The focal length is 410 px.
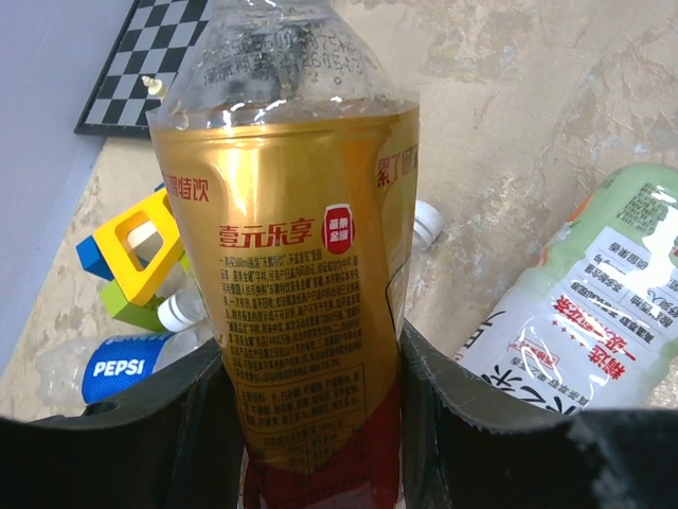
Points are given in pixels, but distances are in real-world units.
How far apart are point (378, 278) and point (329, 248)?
1.4cm

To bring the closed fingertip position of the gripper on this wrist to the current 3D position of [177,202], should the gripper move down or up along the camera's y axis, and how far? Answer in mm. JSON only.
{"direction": "up", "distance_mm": 36}

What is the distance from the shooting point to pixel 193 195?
0.079 meters

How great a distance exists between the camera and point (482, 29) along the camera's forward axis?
35.4 centimetres

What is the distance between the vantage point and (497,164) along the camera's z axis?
12.39 inches

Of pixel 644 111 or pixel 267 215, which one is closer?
pixel 267 215

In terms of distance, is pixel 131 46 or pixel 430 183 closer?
pixel 430 183

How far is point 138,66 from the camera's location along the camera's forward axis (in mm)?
515

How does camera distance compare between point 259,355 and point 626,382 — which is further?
point 626,382

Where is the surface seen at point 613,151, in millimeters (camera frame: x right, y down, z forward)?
(187, -74, 284)

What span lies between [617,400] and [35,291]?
601mm

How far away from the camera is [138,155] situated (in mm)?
493

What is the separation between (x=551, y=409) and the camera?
197 mm

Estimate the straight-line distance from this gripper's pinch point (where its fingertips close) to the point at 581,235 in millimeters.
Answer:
145

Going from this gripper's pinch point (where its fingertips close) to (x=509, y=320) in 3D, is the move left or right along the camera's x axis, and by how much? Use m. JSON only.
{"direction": "right", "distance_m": 0.092}

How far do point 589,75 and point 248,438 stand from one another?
351 millimetres

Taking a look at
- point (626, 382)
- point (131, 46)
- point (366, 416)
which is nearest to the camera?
point (366, 416)

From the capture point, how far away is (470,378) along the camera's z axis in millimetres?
87

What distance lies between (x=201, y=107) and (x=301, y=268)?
0.035 meters

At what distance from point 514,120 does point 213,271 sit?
0.305 m

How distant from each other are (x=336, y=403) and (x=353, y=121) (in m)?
0.060

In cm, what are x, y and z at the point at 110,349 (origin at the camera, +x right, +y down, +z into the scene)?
(-20.4, 7.9, 35.5)

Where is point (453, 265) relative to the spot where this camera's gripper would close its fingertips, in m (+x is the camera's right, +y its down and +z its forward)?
(0.088, -0.019, 0.158)

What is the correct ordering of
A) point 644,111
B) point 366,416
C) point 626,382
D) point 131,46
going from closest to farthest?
point 366,416, point 626,382, point 644,111, point 131,46

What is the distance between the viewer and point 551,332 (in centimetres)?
19.9

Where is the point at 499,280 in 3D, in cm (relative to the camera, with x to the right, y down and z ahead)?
(10.8, 1.6, 29.0)

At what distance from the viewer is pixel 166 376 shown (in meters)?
0.089
